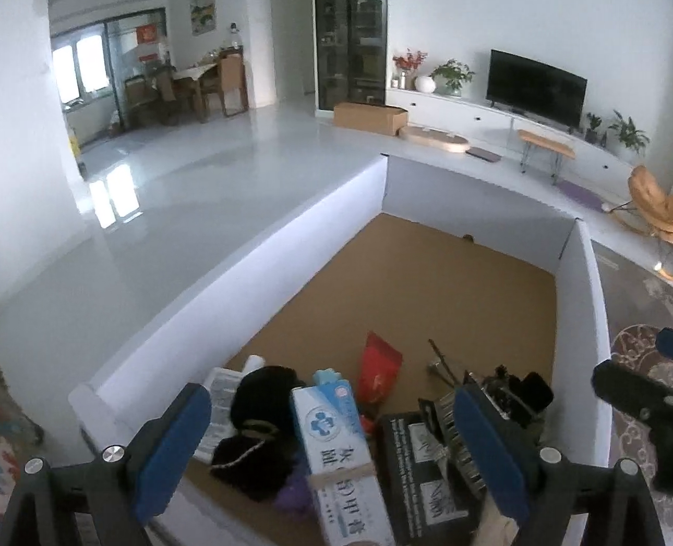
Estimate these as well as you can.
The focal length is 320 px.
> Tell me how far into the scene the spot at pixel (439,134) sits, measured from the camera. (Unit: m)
2.67 meters.
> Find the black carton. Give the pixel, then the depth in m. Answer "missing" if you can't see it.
(421,469), 0.17 meters
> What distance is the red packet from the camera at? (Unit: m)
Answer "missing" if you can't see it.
0.26 meters.
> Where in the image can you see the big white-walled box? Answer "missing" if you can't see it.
(254,271)
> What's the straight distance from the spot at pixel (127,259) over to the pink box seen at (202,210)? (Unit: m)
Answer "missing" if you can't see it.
missing
